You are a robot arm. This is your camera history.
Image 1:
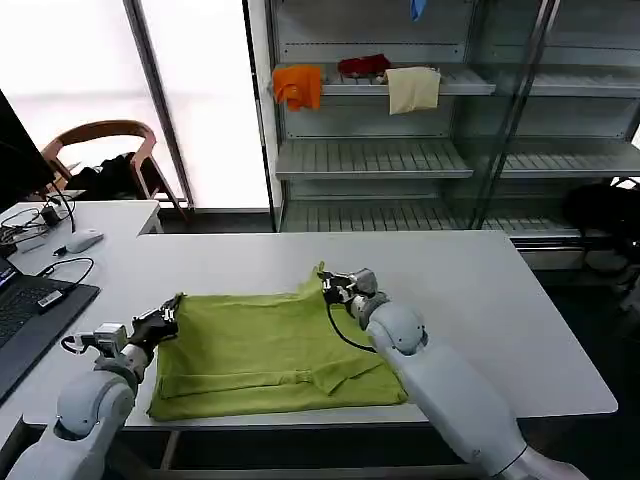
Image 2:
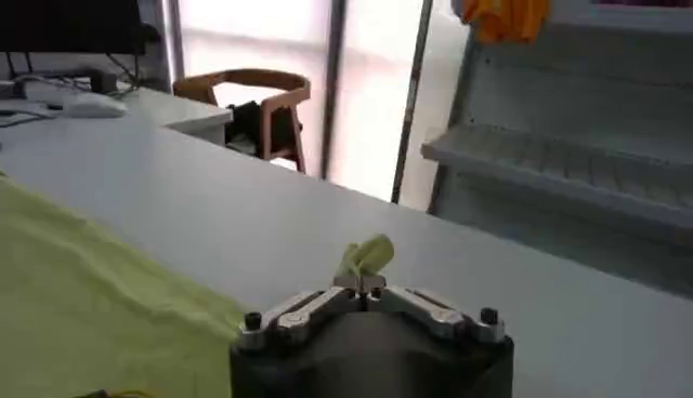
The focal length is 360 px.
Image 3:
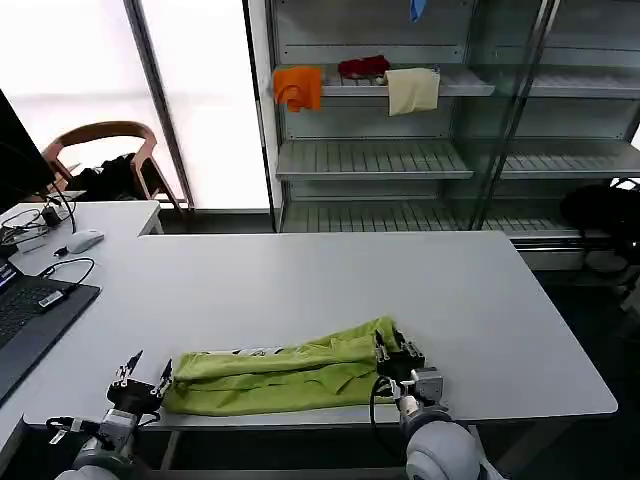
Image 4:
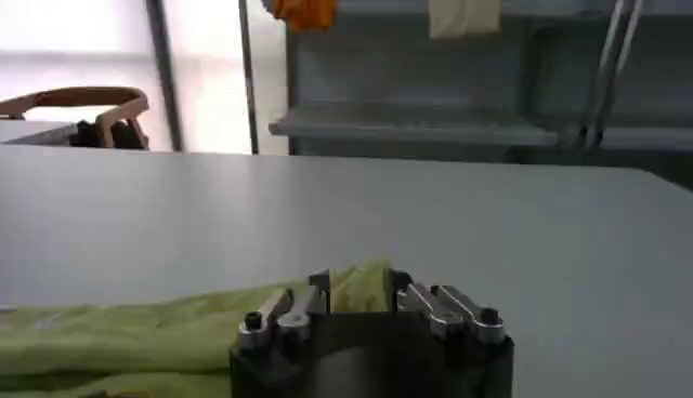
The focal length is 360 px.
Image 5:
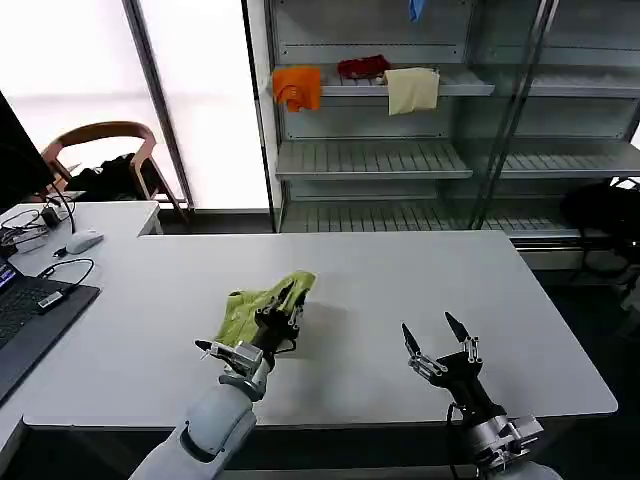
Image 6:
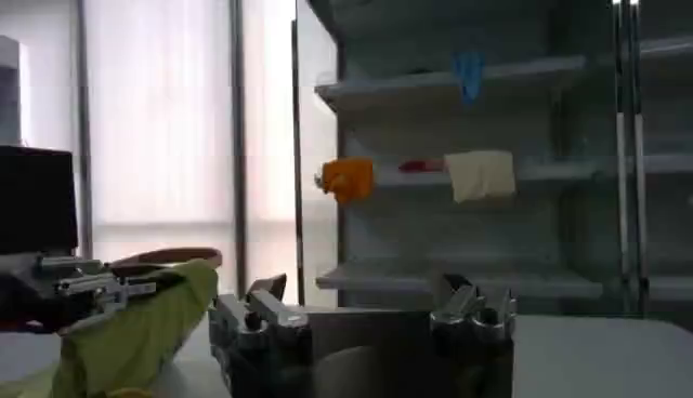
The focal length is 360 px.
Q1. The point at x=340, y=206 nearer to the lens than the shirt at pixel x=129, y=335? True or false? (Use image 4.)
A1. false

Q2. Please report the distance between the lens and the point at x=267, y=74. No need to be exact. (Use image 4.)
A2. around 151 cm

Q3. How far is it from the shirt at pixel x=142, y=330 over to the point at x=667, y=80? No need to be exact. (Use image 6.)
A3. around 154 cm

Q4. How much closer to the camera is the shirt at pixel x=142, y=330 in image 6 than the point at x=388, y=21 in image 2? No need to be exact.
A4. 118 cm

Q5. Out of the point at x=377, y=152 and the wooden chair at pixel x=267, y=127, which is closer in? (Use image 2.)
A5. the wooden chair at pixel x=267, y=127

